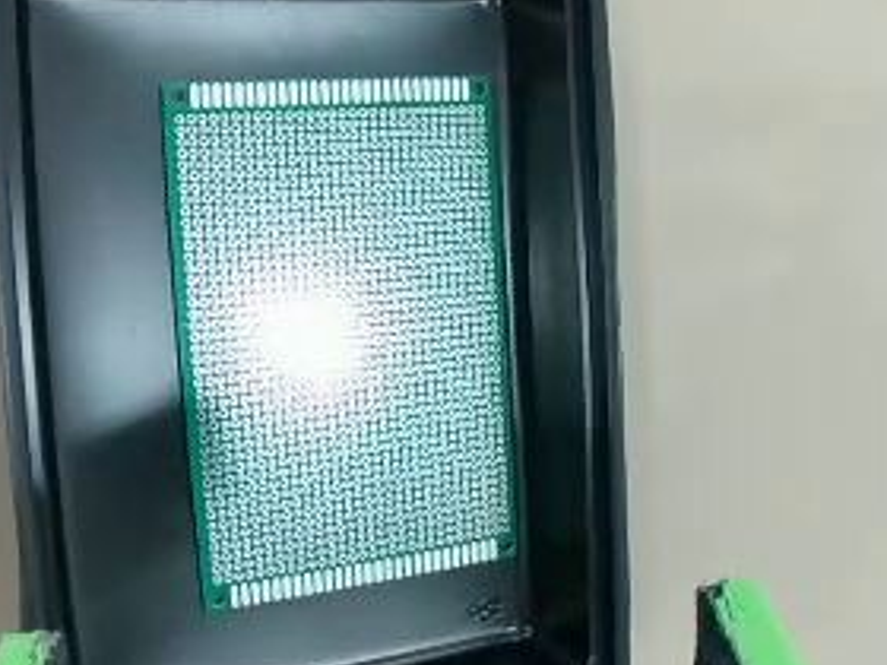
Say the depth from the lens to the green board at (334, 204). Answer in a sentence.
It's 263 millimeters away.
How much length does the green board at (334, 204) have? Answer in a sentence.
I'd guess 120 millimeters.
